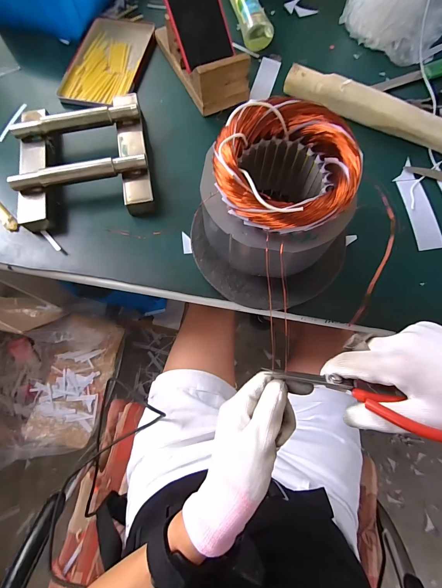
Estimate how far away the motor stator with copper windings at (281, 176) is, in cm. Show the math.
Edge pixels: (279, 96), (279, 278)
Physical size ~ 18.4 cm
Size in the image = 278 - 96 = 182 px
Focal length ~ 280 px
Distance from the camera = focal length * physical size / size in the image = 280 * 18.4 / 182 = 28.3 cm
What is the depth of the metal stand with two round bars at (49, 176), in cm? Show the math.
Edge pixels: (7, 179), (147, 155)
Physical size ~ 20.5 cm
Size in the image = sqrt((147 - 7)**2 + (179 - 155)**2) = 142 px
Distance from the camera = focal length * physical size / size in the image = 280 * 20.5 / 142 = 40.4 cm
